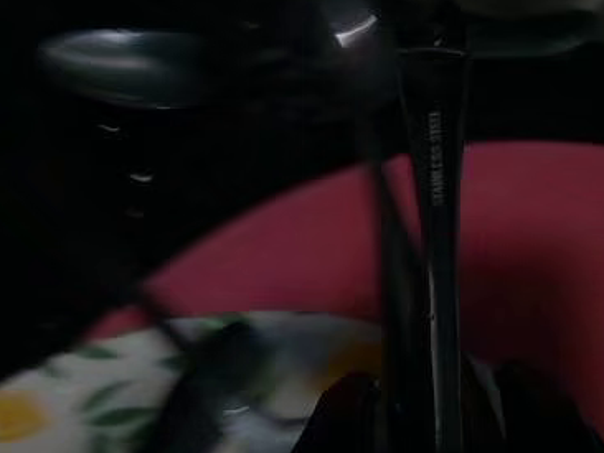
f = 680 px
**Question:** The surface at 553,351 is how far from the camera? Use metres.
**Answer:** 0.13 metres

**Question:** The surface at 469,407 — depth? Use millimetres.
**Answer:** 89 millimetres

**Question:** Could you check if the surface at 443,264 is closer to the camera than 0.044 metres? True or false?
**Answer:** false

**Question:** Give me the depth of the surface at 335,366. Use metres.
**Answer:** 0.13 metres

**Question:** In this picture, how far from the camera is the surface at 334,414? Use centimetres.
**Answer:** 9 centimetres

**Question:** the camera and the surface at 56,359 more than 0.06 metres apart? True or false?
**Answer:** true

